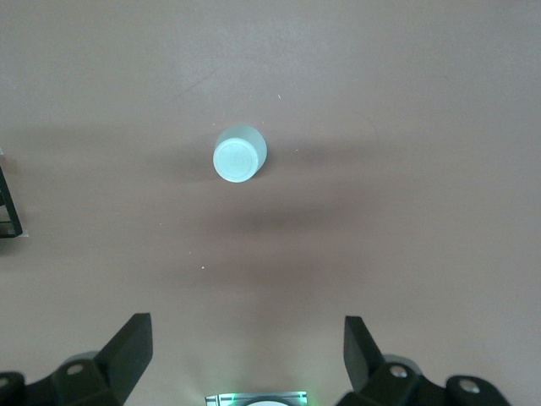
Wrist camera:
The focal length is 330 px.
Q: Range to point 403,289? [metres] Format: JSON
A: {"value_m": 0.566}
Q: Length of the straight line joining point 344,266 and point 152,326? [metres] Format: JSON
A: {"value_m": 0.359}
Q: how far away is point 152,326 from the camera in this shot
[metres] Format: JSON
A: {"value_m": 0.586}
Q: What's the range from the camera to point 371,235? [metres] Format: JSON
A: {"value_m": 0.533}
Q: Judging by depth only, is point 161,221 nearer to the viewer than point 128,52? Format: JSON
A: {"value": false}
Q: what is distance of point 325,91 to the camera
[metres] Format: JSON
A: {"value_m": 0.462}
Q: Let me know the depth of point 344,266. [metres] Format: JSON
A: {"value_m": 0.550}
